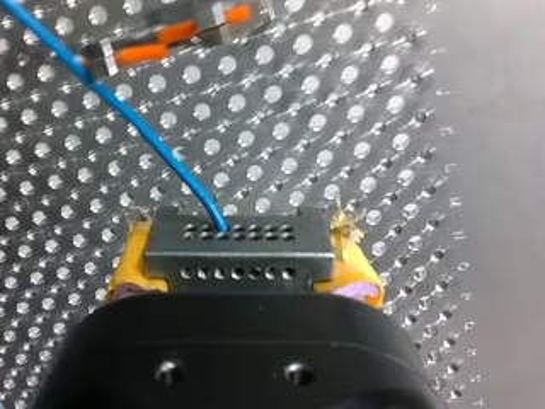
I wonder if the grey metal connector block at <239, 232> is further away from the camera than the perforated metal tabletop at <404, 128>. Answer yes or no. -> No.
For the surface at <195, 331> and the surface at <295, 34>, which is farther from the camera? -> The surface at <295, 34>.
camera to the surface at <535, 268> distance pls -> 29.6 cm.
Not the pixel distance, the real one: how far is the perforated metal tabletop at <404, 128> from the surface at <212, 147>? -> 10.4 cm.
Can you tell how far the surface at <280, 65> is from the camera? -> 26.5 cm.
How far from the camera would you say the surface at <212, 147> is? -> 28.7 cm.
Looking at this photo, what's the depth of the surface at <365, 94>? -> 26.7 cm.
